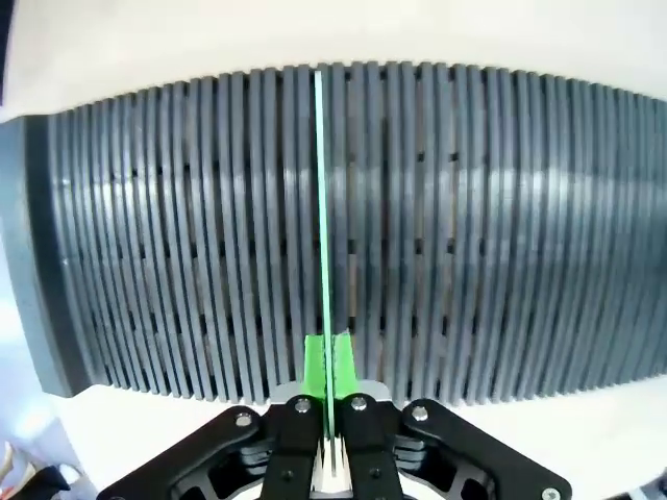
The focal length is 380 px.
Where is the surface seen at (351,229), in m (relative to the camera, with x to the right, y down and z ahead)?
(0.009, -0.012, 0.177)

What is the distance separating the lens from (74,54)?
0.599 feet

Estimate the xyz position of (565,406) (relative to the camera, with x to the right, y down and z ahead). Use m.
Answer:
(0.159, 0.104, 0.211)

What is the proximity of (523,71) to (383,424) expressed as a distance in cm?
16.4

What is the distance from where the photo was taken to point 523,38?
0.539 feet

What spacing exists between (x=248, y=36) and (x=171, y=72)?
0.05 meters

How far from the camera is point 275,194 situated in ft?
0.57

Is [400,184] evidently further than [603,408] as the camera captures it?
No

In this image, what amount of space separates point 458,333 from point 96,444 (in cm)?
30.9

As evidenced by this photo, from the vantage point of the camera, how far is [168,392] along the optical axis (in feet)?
0.70

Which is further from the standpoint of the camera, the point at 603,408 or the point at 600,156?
the point at 603,408

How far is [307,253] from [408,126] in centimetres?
7.6

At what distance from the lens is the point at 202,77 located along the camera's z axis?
6.45 inches

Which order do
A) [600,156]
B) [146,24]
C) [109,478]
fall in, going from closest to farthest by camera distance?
[600,156]
[146,24]
[109,478]

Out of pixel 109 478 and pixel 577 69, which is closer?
pixel 577 69

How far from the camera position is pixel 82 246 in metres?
0.19

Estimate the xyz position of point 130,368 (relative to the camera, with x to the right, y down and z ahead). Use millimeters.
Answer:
(-128, 71, 209)

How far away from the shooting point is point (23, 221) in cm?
16.7

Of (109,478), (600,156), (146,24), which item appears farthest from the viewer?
(109,478)

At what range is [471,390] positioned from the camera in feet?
0.64

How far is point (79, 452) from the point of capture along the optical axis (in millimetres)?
266

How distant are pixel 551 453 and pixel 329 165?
26.0 cm

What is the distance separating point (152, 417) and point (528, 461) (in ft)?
0.82
